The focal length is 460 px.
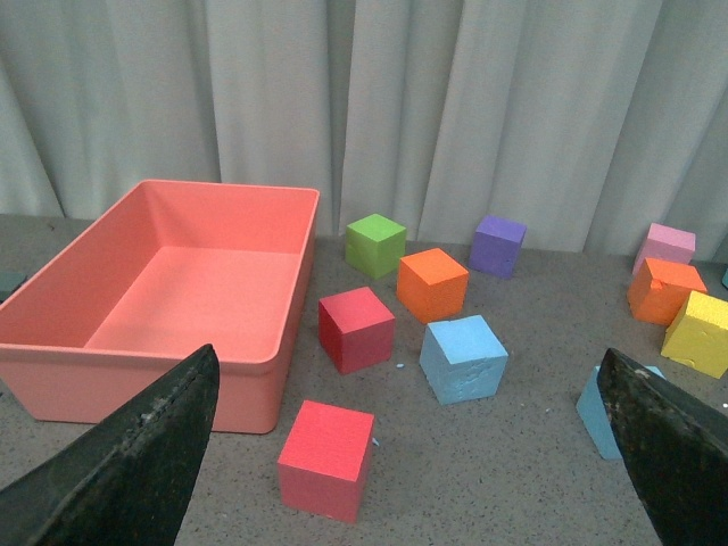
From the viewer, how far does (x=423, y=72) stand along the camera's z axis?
608 millimetres

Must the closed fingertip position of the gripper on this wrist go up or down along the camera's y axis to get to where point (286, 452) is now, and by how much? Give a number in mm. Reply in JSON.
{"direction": "down", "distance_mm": 108}

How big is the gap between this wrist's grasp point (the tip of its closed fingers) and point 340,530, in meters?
0.30

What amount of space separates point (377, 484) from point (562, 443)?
0.596ft

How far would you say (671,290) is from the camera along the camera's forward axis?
1.807 feet

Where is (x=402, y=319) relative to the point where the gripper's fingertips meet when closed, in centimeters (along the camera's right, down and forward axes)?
(3.8, 3.1, 46.4)

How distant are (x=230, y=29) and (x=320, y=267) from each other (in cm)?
33.1

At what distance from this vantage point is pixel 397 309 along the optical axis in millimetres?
579

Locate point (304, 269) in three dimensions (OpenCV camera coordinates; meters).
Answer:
(-0.067, -0.012, 0.518)

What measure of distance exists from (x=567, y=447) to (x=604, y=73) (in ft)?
1.51

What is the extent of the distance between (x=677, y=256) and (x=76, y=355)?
72.7 cm

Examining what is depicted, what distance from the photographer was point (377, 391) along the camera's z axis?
1.521ft

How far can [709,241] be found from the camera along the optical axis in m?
0.71

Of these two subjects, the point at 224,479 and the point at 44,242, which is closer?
the point at 224,479

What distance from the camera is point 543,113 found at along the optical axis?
61.3 cm

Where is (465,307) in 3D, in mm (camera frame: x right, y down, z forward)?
(134, 37, 593)

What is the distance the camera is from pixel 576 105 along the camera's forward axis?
600 mm

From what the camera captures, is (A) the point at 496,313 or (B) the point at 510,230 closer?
(A) the point at 496,313

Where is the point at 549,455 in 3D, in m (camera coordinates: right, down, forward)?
(0.171, 0.161, 0.412)

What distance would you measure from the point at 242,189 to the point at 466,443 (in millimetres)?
428

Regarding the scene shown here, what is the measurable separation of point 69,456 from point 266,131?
0.64 meters

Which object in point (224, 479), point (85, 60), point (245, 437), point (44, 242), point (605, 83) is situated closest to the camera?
point (224, 479)

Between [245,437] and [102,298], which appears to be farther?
[102,298]

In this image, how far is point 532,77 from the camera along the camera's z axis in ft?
1.95

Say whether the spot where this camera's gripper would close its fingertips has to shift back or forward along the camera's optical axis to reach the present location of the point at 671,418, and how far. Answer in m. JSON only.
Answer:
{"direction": "back", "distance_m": 0.023}

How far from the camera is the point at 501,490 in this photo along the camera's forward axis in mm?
381

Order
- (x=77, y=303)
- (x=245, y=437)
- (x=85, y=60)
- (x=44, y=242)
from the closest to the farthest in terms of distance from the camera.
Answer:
(x=245, y=437), (x=77, y=303), (x=85, y=60), (x=44, y=242)
